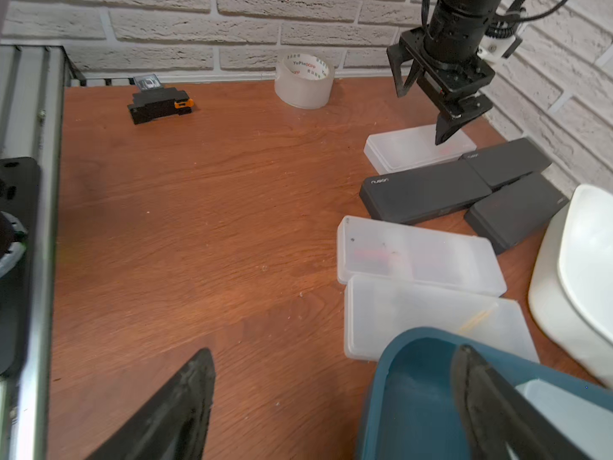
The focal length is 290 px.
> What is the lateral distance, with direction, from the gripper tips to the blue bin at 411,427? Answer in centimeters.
From here, 6.1cm to the right.
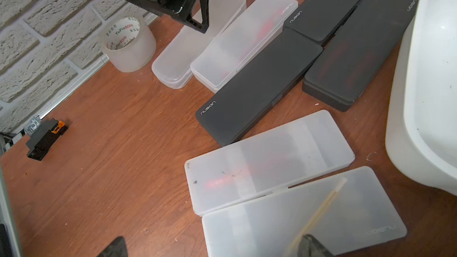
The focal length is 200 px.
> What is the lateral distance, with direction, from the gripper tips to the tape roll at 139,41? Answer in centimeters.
From here, 14.2cm to the left.
